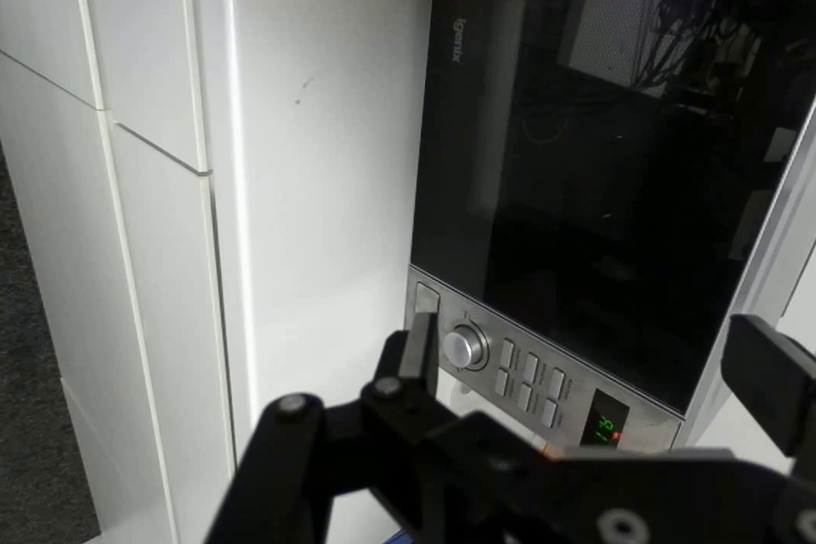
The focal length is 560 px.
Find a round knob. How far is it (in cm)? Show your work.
Location: (463, 349)
Edges: (454, 328), (472, 363)
Span in pixels = √((472 - 454)² + (363 - 328)²) = 39 px
Actual span ≈ 2.9 cm
Depth = focal length × actual span / span in pixels = 560 × 2.9 / 39 = 41.6 cm
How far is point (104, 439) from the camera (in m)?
0.819
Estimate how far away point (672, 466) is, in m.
0.098
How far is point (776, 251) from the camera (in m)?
0.295
